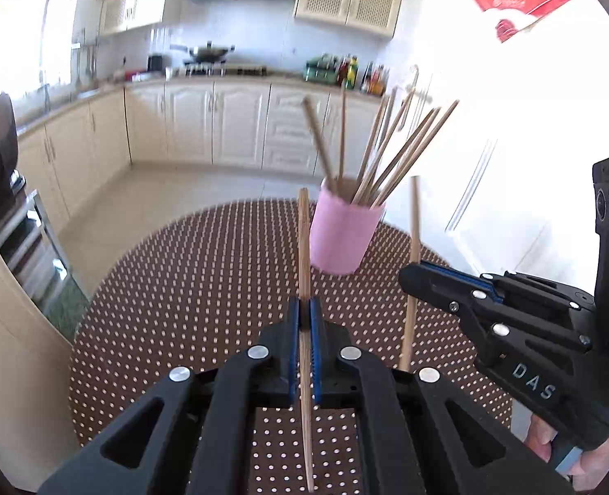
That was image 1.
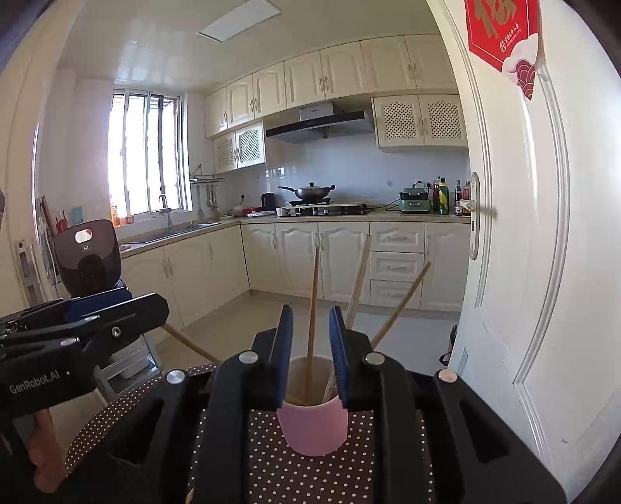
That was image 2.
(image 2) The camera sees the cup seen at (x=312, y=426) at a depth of 18.3 cm.
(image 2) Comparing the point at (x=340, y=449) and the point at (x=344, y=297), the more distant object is the point at (x=344, y=297).
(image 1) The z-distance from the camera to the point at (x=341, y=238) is 28.2 cm.
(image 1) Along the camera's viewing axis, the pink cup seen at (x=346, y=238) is 28.3 cm out.
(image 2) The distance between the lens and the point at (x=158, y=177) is 188.8 cm.
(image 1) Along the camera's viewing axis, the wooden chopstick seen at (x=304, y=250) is 14.3 cm out.
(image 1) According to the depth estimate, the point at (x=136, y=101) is 134.1 cm from the camera.
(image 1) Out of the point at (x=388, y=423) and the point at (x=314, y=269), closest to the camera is the point at (x=388, y=423).
